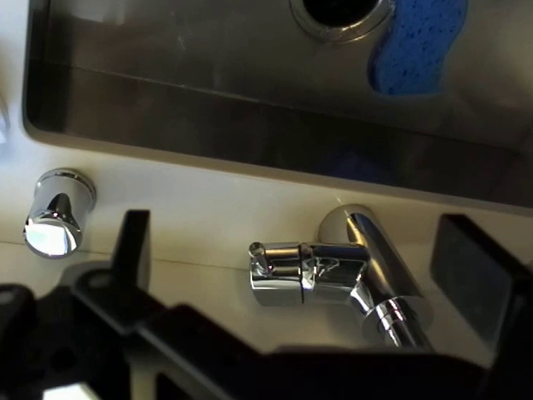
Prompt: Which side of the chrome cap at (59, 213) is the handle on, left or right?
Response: Right.

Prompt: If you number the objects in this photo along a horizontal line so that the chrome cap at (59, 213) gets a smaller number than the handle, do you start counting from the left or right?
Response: Left.

